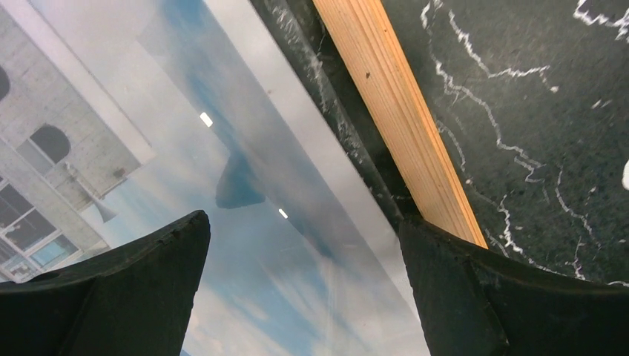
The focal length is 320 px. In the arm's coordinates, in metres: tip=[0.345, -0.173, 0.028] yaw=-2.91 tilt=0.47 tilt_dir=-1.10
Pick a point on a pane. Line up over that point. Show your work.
Pane: pixel (33, 228)
Spot straight below the gripper: (305, 211)
Error right in the image ≈ -0.158 m
Error up in the image ≈ -0.023 m
Image right, in the arm's axes = (cos(yaw), sin(yaw)) = (cos(-2.91), sin(-2.91)) = (-0.973, -0.230)
Image up, in the arm's axes = (-sin(yaw), cos(yaw)) = (0.230, -0.973)
Move = error right × image right + error up × image up = -0.158 × (-0.973, -0.230) + (-0.023) × (0.230, -0.973) = (0.148, 0.059) m
Goal = tip + move = (0.345, -0.173) + (0.148, 0.059) = (0.493, -0.114) m
Length of the move = √(0.148² + 0.059²) = 0.159 m
Already lined up (within 0.02 m)? 0.159 ≥ 0.02, so no
